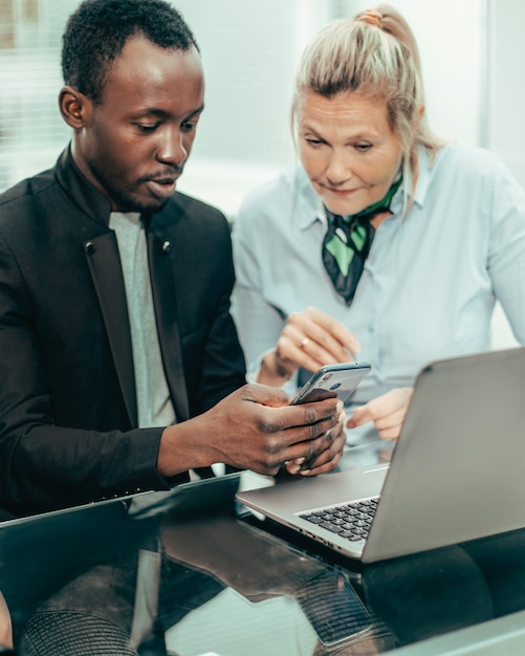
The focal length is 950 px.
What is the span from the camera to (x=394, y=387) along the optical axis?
1.91m

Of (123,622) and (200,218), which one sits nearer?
(123,622)

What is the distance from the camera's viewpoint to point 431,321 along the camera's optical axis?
1.90 metres

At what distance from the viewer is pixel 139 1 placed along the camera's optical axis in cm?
158

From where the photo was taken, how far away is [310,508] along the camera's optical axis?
3.87 feet

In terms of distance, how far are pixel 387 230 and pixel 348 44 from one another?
15.3 inches

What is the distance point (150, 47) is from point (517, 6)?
1.75m

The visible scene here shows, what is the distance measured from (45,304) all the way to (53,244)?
105 mm

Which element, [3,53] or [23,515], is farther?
[3,53]

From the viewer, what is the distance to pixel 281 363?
1745 millimetres

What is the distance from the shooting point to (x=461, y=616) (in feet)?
2.93

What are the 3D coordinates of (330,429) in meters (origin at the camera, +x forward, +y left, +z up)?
(1.28, -0.09, -0.14)

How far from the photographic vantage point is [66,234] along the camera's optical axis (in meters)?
1.60

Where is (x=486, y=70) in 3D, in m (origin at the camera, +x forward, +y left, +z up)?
(2.91, -0.69, 0.79)

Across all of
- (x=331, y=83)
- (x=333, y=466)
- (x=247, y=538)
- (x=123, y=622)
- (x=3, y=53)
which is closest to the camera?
(x=123, y=622)

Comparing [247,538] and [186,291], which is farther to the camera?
[186,291]

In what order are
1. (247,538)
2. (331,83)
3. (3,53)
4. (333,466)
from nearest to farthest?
(247,538)
(333,466)
(331,83)
(3,53)

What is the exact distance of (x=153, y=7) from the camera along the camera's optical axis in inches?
61.9

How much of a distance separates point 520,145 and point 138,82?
1851 mm

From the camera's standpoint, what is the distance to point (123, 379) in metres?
1.60

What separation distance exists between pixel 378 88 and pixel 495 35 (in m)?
1.32

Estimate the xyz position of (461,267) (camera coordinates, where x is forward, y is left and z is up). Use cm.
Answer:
(191, -40, 12)

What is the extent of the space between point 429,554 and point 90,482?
534 mm
